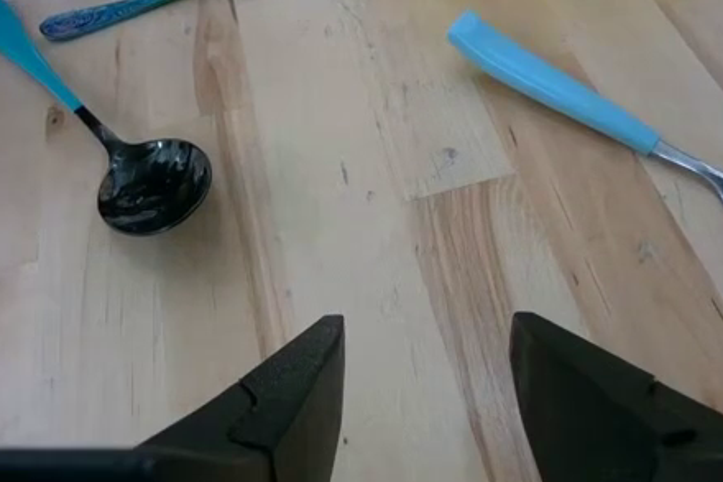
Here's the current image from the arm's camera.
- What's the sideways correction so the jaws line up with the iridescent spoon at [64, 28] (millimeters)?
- Should be 158 millimeters left.
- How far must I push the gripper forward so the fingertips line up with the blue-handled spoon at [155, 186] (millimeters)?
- 82 millimeters along the approach axis.
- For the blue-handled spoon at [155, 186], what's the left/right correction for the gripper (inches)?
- 3 inches left, roughly.
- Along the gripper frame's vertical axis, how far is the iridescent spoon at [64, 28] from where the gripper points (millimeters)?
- Move the gripper 65 millimeters up.
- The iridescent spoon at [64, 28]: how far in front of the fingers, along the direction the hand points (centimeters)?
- Approx. 17 centimeters.
